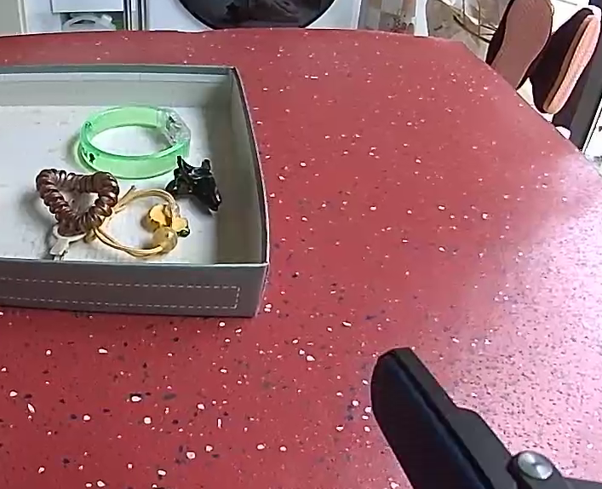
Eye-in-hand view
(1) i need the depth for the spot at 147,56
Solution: 46.4 centimetres
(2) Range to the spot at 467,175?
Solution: 39.0 centimetres
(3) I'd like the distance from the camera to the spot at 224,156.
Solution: 34.9 centimetres
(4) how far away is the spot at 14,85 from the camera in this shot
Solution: 35.0 centimetres
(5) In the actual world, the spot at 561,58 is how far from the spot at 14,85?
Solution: 100.4 centimetres
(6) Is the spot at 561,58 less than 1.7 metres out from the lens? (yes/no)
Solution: yes
